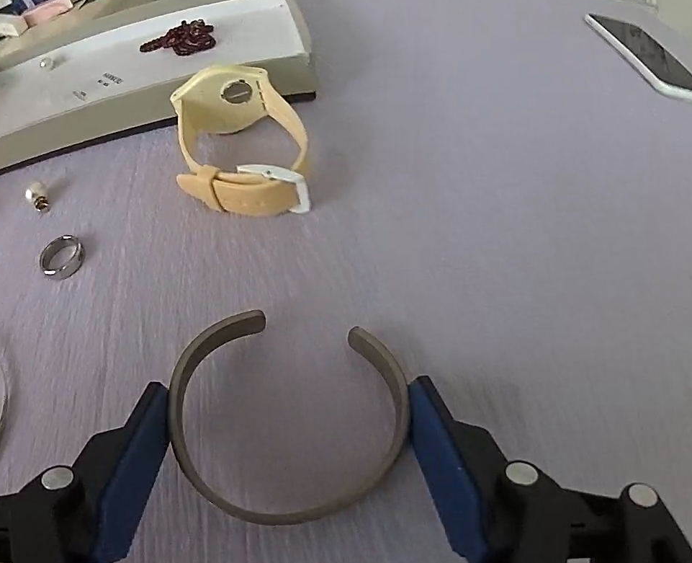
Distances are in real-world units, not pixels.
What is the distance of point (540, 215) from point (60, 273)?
202 millimetres

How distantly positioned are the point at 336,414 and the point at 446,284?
2.35 inches

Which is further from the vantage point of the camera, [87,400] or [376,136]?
[376,136]

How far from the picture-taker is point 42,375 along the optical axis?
131mm

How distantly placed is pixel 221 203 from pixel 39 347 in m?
0.093

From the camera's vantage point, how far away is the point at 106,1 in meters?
0.468

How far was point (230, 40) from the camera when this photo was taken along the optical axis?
0.285 metres

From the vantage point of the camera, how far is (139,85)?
0.254 m

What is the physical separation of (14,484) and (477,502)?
14.1 centimetres

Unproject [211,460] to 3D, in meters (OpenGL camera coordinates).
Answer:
(-0.038, -0.052, -0.117)

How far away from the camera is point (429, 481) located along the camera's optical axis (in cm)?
9.7

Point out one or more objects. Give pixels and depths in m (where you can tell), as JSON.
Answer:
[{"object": "tray", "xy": [119, 125], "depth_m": 0.208}, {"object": "white phone", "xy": [649, 58]}, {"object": "grey open cuff", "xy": [288, 420], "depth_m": 0.125}, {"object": "watch", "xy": [245, 146], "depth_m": 0.203}]

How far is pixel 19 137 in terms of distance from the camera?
0.194 m

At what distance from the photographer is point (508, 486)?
0.073m

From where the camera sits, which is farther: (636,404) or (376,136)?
(376,136)

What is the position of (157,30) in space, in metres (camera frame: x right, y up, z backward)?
(-0.158, 0.219, -0.315)

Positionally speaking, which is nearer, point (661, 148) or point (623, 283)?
point (623, 283)

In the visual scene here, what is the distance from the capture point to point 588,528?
6.5cm
